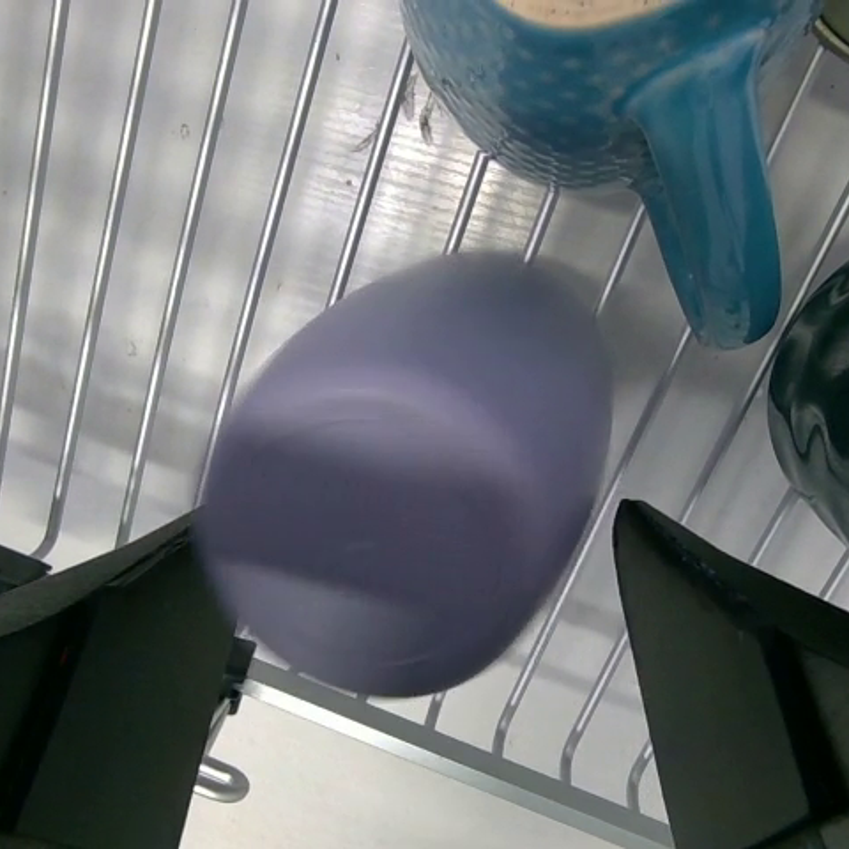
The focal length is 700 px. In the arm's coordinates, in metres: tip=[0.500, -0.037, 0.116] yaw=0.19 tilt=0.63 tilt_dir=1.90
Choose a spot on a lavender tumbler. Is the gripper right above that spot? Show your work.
Lavender tumbler: at (411, 478)
Where the gripper would land: (433, 511)
Gap right in the picture ~ 0.005 m, after correcting for the viewing angle (in raw pixels, the point is left of the landing spot)
Gap up in the picture ~ 0.026 m
Picture right, in the arm's axes = (cos(yaw), sin(yaw)) = (cos(0.19), sin(0.19)) = (0.982, 0.189)
Picture up, in the arm's axes = (-sin(yaw), cos(yaw)) = (-0.189, 0.982)
Move = gap right * picture right + gap up * picture up = 0.005 * (0.982, 0.189) + 0.026 * (-0.189, 0.982) = (0.000, 0.026) m
Target = tip + move = (0.500, -0.037) + (0.000, 0.026) = (0.500, -0.011) m
Length of the move = sqrt(0.000**2 + 0.026**2) = 0.026 m
Lined up (within 0.02 m)? 0.026 >= 0.02, so no
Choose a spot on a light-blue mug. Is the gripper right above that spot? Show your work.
Light-blue mug: at (605, 89)
Where the gripper would land: (433, 511)
Gap right in the picture ~ 0.029 m
Gap up in the picture ~ 0.075 m
Picture right, in the arm's axes = (cos(yaw), sin(yaw)) = (cos(0.19), sin(0.19)) = (0.982, 0.189)
Picture up, in the arm's axes = (-sin(yaw), cos(yaw)) = (-0.189, 0.982)
Move = gap right * picture right + gap up * picture up = 0.029 * (0.982, 0.189) + 0.075 * (-0.189, 0.982) = (0.014, 0.079) m
Target = tip + move = (0.500, -0.037) + (0.014, 0.079) = (0.514, 0.042) m
Length of the move = sqrt(0.014**2 + 0.079**2) = 0.080 m
Lined up (within 0.02 m)? 0.080 >= 0.02, so no
